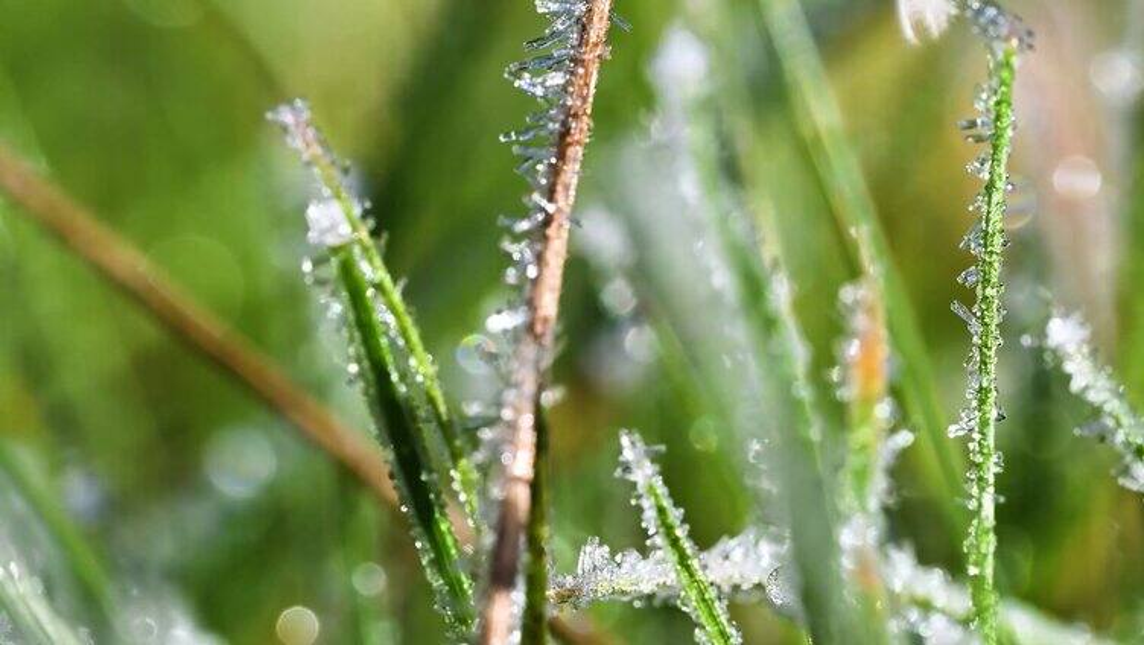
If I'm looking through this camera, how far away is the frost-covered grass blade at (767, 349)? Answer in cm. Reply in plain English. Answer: The range from the camera to the frost-covered grass blade at (767, 349) is 14.0 centimeters.
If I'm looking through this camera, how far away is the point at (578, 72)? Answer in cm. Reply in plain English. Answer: The range from the camera to the point at (578, 72) is 11.3 centimeters.
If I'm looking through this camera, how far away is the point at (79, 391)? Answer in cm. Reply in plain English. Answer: The range from the camera to the point at (79, 391) is 19.3 centimeters.
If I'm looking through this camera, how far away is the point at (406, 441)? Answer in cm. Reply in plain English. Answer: The range from the camera to the point at (406, 441) is 11.6 centimeters.
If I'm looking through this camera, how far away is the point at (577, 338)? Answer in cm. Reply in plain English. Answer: The range from the camera to the point at (577, 338) is 19.6 centimeters.
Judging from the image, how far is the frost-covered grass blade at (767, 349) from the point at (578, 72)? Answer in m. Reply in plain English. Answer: The distance from the frost-covered grass blade at (767, 349) to the point at (578, 72) is 0.034 meters.
